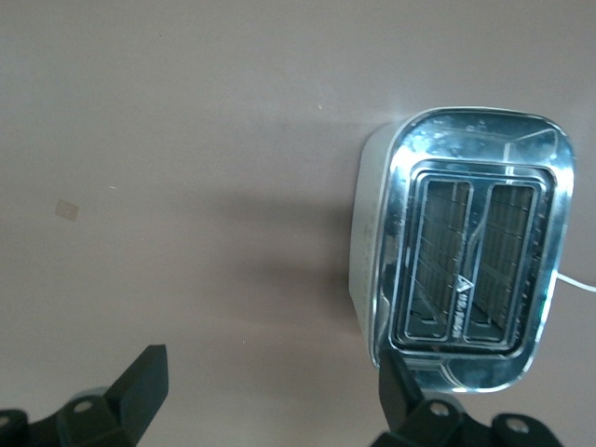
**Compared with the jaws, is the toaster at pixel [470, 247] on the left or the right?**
Looks like right.

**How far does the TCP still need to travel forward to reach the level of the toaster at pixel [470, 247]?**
0.137 m.

